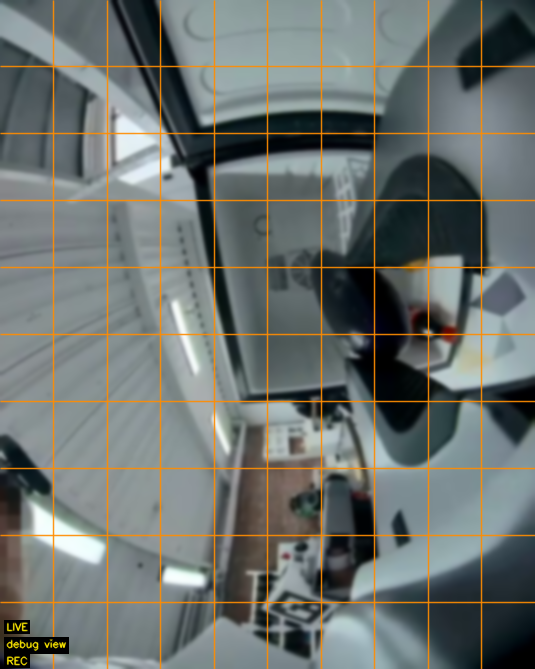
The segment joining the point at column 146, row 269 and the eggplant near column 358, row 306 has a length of 288.5 centimeters.
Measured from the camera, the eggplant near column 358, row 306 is 8.9 centimeters away.
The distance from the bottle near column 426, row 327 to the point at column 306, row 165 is 36.1 centimeters.
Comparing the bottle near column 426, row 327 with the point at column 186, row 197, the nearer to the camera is the bottle near column 426, row 327.
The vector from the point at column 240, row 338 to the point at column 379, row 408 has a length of 25.2 centimeters.
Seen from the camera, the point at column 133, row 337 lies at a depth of 194.6 centimeters.
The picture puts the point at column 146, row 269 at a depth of 222.0 centimeters.
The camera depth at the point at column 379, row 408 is 6.2 centimeters.
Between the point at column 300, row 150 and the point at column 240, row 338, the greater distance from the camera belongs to the point at column 240, row 338.
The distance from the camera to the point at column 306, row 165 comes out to 20.7 centimeters.
